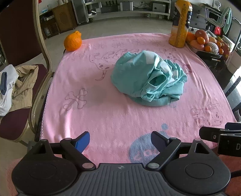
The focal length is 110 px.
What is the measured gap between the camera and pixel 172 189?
0.04 metres

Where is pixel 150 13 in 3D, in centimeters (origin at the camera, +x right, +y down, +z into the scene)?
(59.9, -191.4, 165.7)

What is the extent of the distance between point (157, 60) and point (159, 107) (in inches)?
5.35

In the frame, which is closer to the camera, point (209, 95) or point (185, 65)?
point (209, 95)

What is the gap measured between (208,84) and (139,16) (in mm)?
2306

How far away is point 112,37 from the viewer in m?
0.54

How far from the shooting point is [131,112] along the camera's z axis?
0.30 m

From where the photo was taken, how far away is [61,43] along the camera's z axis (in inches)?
56.13

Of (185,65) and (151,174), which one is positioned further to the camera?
(185,65)

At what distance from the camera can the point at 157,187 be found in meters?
0.04

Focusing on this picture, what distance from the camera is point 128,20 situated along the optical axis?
1.70 m

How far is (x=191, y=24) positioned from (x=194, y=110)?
7.638 ft

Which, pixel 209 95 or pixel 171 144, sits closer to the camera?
pixel 171 144

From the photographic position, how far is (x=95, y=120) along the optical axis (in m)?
0.30

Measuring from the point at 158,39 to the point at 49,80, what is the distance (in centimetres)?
60.5

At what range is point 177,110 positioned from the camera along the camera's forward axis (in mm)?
297

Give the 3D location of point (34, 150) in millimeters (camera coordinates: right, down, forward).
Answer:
(-72, 36, 67)
